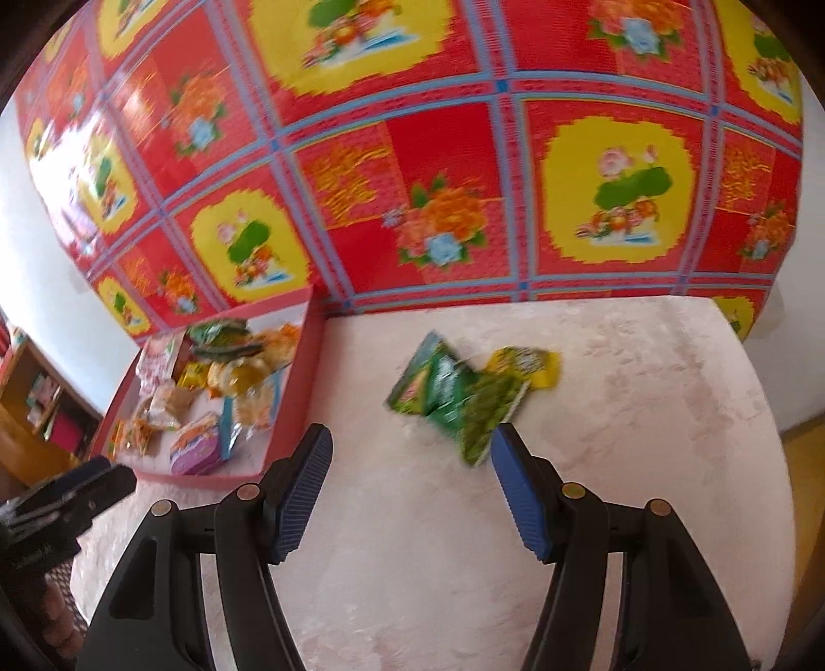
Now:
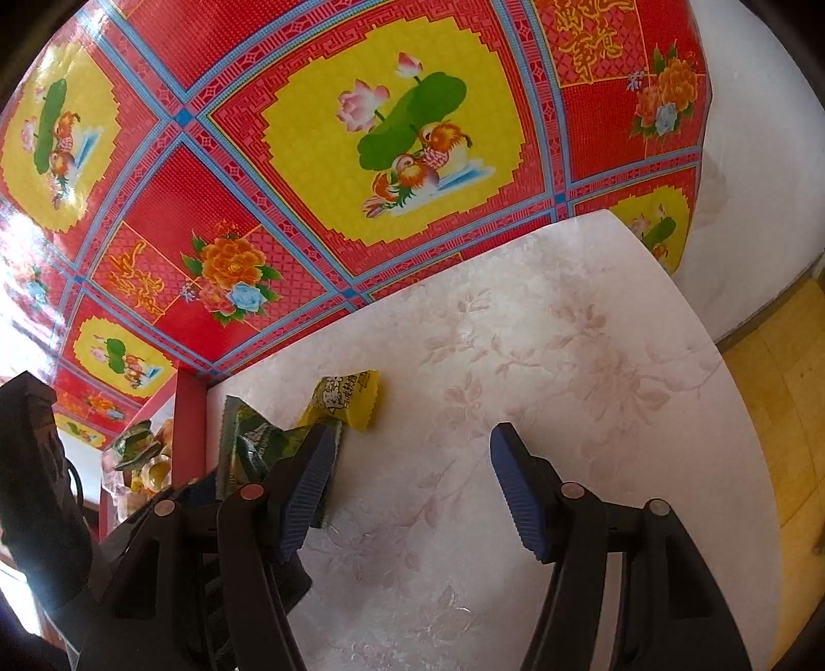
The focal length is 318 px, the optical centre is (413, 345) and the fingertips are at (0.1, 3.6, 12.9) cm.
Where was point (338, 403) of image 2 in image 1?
[531, 368]
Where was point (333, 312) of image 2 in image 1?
[499, 296]
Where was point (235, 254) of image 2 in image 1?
[463, 208]
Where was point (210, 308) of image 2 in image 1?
[402, 242]
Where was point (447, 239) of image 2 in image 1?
[608, 277]
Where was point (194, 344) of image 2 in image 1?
[352, 266]
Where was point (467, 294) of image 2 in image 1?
[617, 319]
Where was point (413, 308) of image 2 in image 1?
[576, 315]
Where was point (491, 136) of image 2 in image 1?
[669, 220]
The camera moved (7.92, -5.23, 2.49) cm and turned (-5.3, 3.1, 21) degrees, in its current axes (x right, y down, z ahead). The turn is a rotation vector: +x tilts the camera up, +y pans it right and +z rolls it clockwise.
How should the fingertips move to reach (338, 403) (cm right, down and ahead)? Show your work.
In image 1: (531, 368)
Lens distortion: small
Corrected for the turn = (531, 368) rotated by (5.3, -3.1, -21) degrees = (508, 299)
Disparity in x = 508 − 338 = 170 px
Pixels from centre = 508 − 413 = 95 px
Depth = (focal length × move right − pixels from centre × move ahead) / disparity = (318 × 7.92 − 95 × 2.49) / 170 = (2518.56 − 236.55) / 170 = 2282.01 / 170 = 13.4 cm
Right of the camera ≈ -3.2 cm
Down from the camera ≈ 2.6 cm
Offset = (right, down, depth) − fingertips = (-3.2, 2.6, 13.4) − (0.1, 3.6, 12.9) = (-3.3, -1.0, 0.5) cm
Is that point where the fingertips would close? maybe
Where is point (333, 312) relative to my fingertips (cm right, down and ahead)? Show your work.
In image 1: (499, 296)
Lens distortion: small
Corrected for the turn = (499, 296) rotated by (5.3, -3.1, -21) degrees = (454, 242)
Disparity in x = 454 − 333 = 121 px
Pixels from centre = 454 − 413 = 41 px
Depth = (focal length × move right − pixels from centre × move ahead) / disparity = (318 × 7.92 − 41 × 2.49) / 121 = (2518.56 − 102.09) / 121 = 2416.47 / 121 = 20.0 cm
Right of the camera = (x − centre x) × depth / focal length = (333 − 413) × 20.0 / 318 = -5.0 cm
Down from the camera = (y − centre y) × depth / focal length = (312 − 345) × 20.0 / 318 = -2.1 cm
Offset = (right, down, depth) − fingertips = (-5.0, -2.1, 20.0) − (0.1, 3.6, 12.9) = (-5.1, -5.7, 7.1) cm
Is that point where the fingertips would close? no
